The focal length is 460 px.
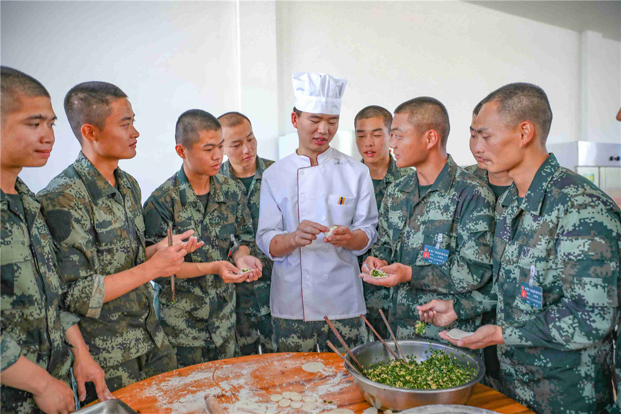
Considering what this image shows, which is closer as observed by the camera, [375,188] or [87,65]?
[375,188]

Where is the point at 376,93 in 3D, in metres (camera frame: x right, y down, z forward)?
(0.75, -1.29, 5.24)

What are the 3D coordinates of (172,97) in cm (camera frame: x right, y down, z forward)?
(-126, -100, 423)

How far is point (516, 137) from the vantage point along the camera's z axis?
1.60 meters

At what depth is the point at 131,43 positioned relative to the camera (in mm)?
4016

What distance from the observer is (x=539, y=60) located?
654cm

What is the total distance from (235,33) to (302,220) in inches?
111

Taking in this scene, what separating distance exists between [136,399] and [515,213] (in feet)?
4.60

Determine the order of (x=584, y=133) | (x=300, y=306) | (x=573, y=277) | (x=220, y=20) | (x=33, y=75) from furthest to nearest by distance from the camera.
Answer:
1. (x=584, y=133)
2. (x=220, y=20)
3. (x=33, y=75)
4. (x=300, y=306)
5. (x=573, y=277)

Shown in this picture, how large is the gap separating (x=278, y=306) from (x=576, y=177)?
1492mm

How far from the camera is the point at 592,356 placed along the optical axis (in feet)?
4.65

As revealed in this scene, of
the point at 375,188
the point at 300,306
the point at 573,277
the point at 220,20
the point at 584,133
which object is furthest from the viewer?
the point at 584,133

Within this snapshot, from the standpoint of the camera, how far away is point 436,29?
562 centimetres

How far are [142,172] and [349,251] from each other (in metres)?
2.50

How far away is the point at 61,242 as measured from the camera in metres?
1.62

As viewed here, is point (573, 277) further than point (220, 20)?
No

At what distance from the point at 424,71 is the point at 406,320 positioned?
13.8 feet

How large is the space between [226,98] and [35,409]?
351 centimetres

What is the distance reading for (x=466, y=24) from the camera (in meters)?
5.84

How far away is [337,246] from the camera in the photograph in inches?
90.0

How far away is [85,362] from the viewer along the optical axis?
1557 millimetres

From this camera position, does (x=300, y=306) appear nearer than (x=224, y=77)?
Yes

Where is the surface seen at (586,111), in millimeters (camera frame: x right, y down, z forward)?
(4164, -1443, 6953)
